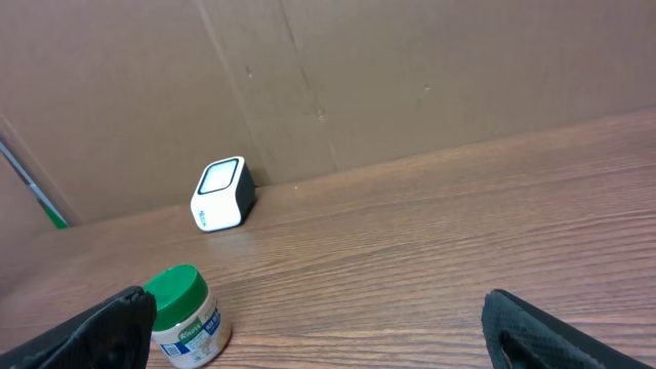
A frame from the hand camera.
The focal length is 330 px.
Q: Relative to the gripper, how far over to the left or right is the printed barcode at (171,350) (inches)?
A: 5.7 left
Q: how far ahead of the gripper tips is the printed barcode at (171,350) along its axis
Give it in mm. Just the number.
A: 145
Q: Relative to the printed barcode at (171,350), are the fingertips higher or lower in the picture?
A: Higher.
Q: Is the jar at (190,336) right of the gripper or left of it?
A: left
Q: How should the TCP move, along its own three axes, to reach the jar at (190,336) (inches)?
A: 5.0 left, 7.4 down, 5.8 forward
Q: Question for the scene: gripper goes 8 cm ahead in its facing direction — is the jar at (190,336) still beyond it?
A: Yep.
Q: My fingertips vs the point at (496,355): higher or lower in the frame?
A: Higher.
